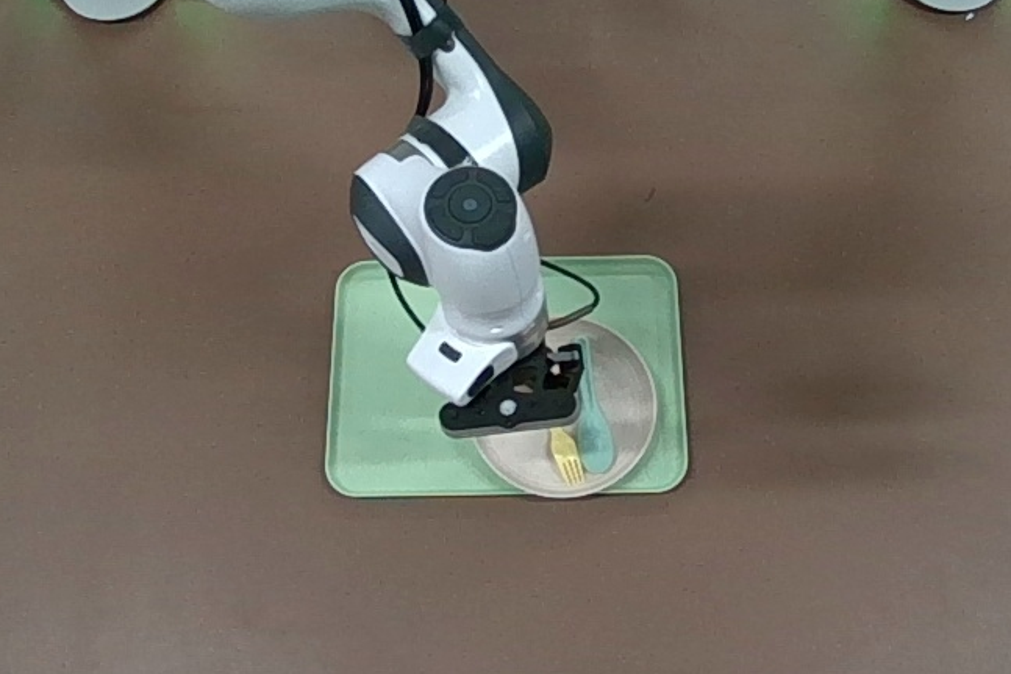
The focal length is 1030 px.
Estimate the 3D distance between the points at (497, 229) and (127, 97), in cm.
73.3
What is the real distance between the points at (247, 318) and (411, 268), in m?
0.411
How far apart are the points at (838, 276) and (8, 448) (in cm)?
93.3
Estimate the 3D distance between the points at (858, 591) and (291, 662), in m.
0.574
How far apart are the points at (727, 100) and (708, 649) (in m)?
0.637
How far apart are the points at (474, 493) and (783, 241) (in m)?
0.455
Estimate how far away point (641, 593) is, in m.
1.044
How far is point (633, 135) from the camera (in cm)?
123.5
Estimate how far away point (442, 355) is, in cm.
86.6
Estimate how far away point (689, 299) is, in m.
1.151
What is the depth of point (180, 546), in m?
1.074
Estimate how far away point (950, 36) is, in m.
1.270
